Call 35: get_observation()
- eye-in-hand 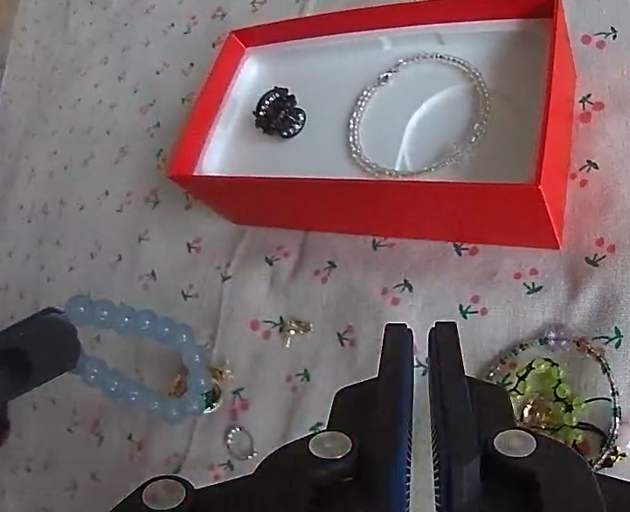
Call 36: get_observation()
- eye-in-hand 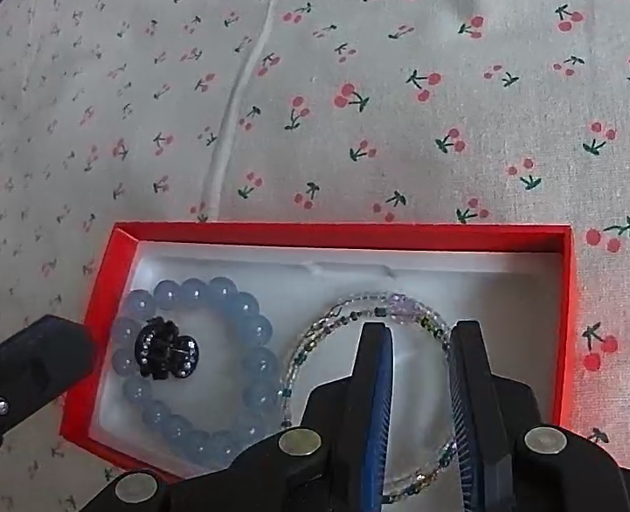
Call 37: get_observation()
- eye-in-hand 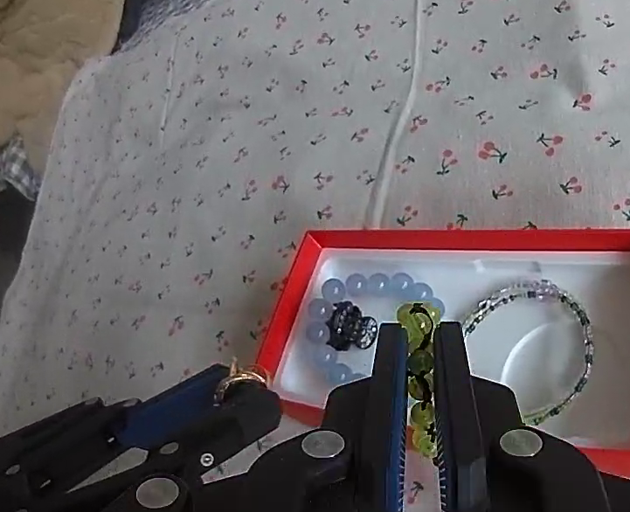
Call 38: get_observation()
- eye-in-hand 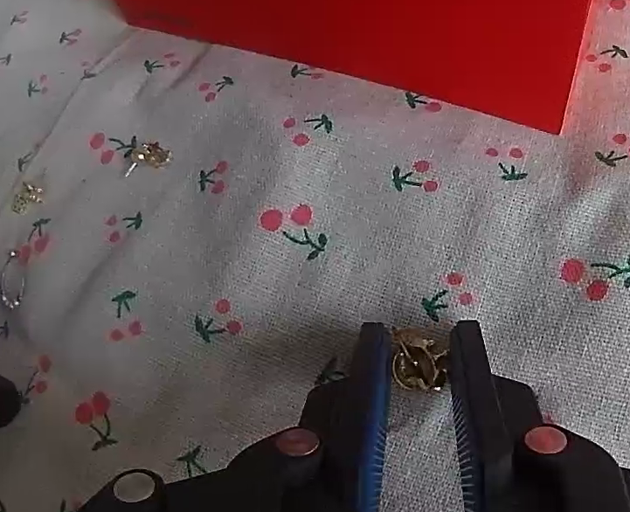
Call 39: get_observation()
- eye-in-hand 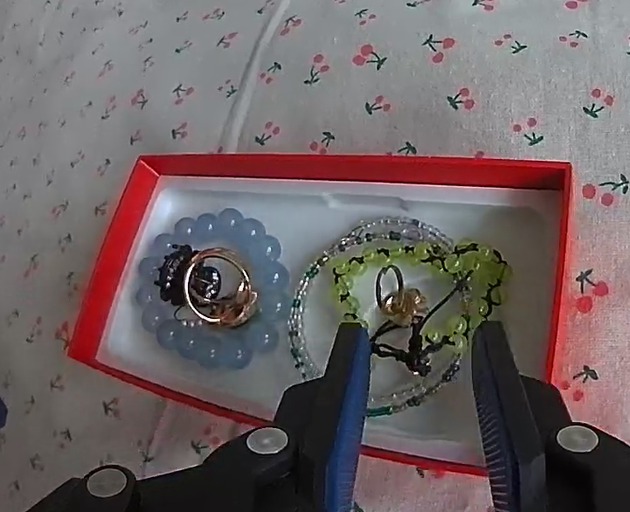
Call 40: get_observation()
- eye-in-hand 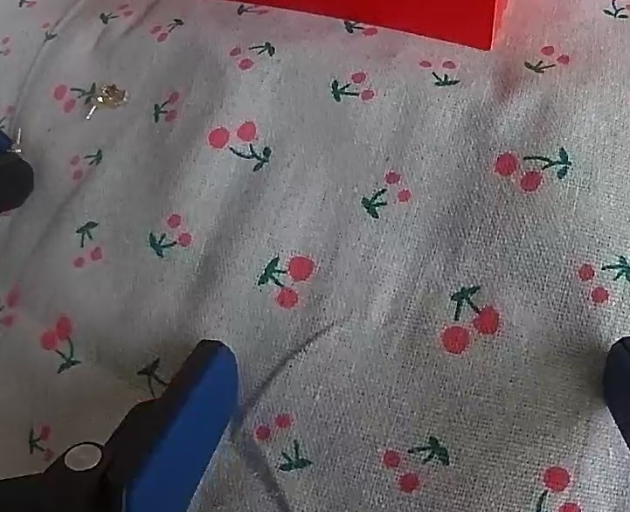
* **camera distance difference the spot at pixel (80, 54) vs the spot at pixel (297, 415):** 6cm
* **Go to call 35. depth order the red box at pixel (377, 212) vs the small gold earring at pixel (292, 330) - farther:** The small gold earring
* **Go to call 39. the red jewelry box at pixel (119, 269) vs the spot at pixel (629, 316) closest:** The spot at pixel (629, 316)
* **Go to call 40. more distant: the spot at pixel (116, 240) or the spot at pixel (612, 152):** The spot at pixel (116, 240)
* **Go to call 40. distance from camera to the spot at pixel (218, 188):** 14cm
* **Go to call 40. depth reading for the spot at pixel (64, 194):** 16cm
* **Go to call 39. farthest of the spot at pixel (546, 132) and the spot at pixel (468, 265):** The spot at pixel (546, 132)
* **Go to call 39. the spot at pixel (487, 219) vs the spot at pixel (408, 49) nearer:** The spot at pixel (487, 219)
